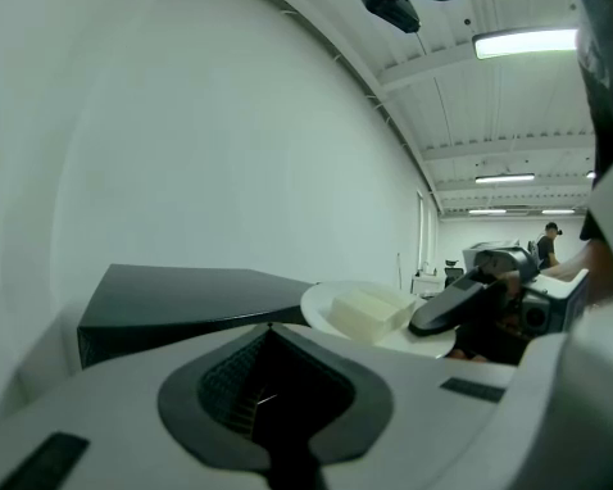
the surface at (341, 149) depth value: 4 feet
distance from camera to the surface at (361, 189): 5 feet
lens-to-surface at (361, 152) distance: 5 feet
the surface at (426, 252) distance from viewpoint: 13 feet
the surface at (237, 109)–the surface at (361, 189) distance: 4 feet
